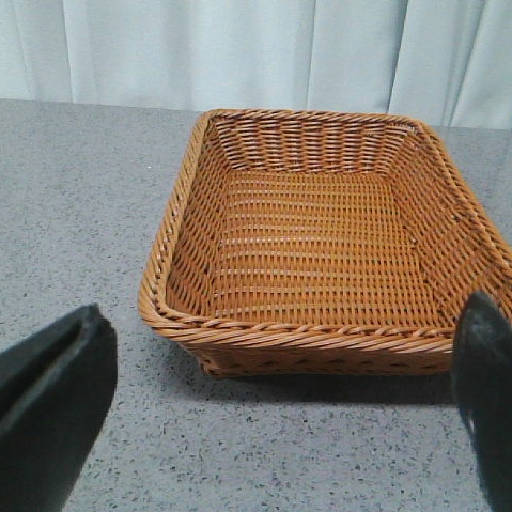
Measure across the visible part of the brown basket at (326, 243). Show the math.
Physical span ~ 24.3 cm
Opposite edges: (154, 243), (505, 243)
Apparent span = 505 - 154 = 351 px
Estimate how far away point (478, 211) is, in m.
0.411
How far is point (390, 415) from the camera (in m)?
0.322
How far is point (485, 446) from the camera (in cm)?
9.1
